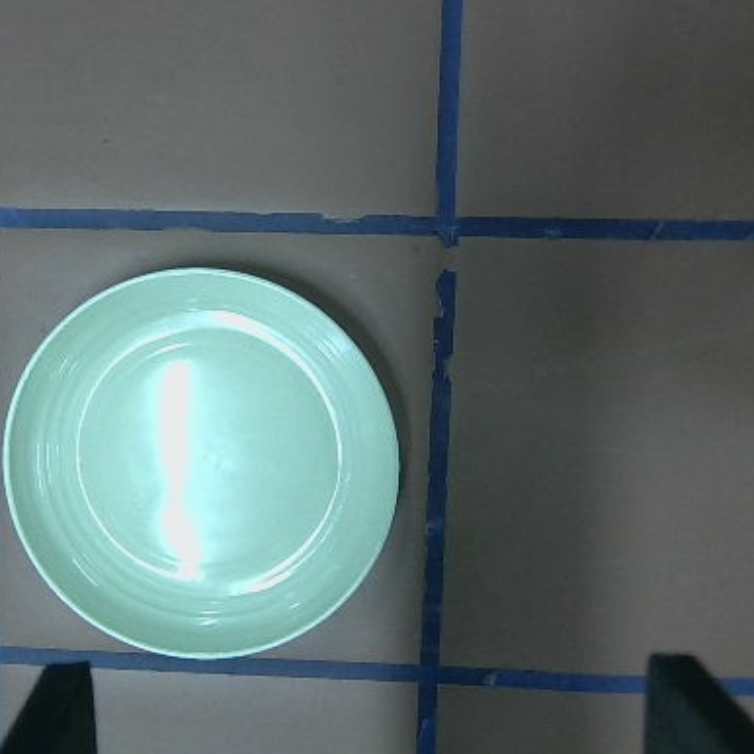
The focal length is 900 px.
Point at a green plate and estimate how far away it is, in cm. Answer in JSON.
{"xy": [200, 461], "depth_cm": 48.1}
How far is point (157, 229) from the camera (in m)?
0.47
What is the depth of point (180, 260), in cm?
47.2
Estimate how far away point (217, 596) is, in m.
0.49
